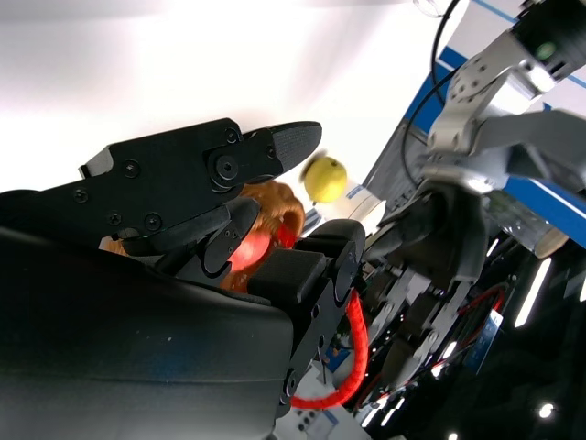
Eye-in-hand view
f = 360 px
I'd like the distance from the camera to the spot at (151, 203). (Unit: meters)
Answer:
0.072m.
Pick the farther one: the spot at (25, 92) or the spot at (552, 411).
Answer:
The spot at (552, 411).
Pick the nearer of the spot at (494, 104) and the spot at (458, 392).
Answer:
The spot at (494, 104).
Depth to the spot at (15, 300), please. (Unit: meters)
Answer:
0.048m.
